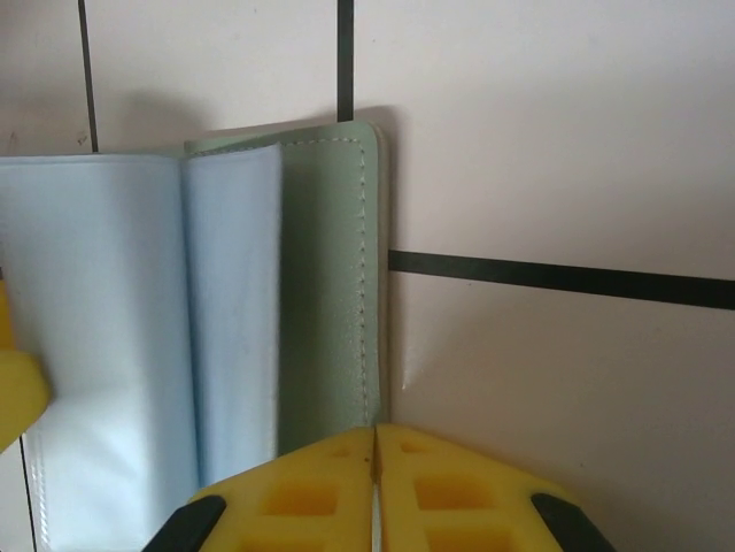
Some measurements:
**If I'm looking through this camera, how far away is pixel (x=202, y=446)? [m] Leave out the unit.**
0.109

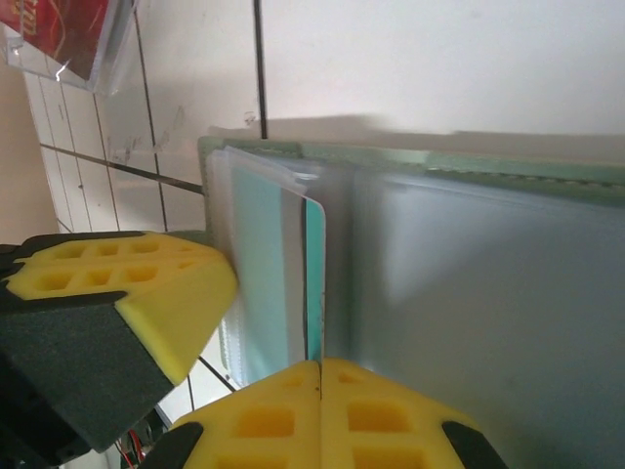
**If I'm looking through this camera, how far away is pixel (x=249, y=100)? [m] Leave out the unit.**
0.126

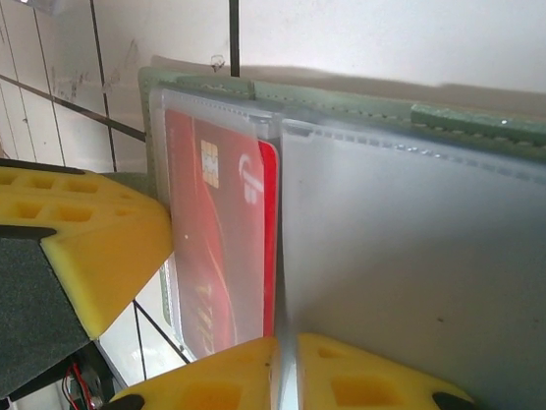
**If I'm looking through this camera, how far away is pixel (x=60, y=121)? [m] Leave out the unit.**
0.245

